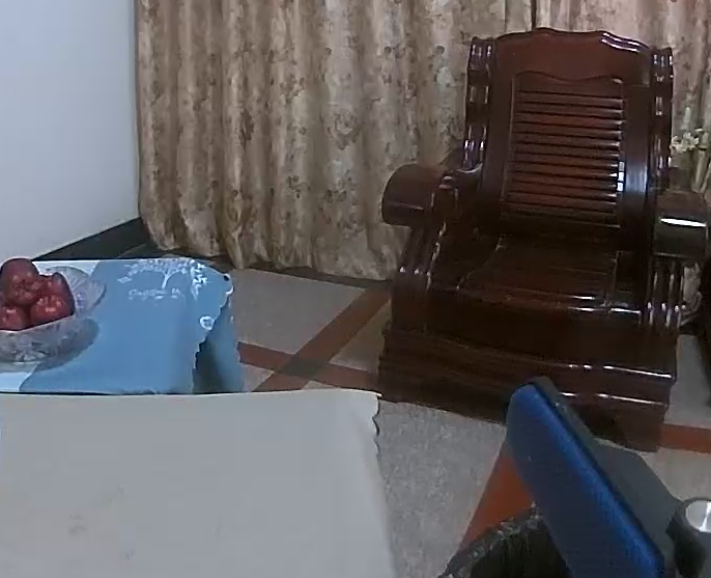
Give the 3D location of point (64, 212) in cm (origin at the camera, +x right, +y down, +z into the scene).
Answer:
(-120.8, -30.3, 245.2)

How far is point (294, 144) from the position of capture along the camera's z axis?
255.9 centimetres

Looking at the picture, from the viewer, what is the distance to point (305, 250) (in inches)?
106.34

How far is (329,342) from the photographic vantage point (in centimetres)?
212.3

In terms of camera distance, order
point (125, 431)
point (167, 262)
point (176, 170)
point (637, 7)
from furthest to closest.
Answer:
point (176, 170)
point (637, 7)
point (167, 262)
point (125, 431)

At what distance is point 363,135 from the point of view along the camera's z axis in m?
2.462

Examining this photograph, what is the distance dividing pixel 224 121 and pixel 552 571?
7.781 ft

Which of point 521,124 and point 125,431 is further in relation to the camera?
point 521,124

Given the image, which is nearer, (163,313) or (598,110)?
(163,313)

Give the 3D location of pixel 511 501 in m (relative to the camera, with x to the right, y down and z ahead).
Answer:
(0.366, 0.489, 1.380)

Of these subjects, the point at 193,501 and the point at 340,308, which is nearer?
the point at 193,501

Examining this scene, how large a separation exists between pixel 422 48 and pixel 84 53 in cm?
141.4

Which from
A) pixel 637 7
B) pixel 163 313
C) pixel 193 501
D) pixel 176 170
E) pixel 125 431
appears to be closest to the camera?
pixel 193 501

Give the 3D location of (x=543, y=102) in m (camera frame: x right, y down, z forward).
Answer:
(0.638, -0.593, 1.986)

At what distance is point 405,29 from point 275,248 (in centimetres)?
107.9

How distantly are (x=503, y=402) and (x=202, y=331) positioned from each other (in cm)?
91.1

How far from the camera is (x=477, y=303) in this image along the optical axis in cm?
159.5

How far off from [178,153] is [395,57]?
1.090m

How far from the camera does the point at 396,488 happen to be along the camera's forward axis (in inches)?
56.64

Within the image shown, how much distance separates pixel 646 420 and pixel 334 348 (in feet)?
3.360

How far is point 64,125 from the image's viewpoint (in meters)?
2.365

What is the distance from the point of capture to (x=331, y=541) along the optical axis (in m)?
0.622

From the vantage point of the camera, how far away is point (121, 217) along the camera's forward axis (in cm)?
281.3
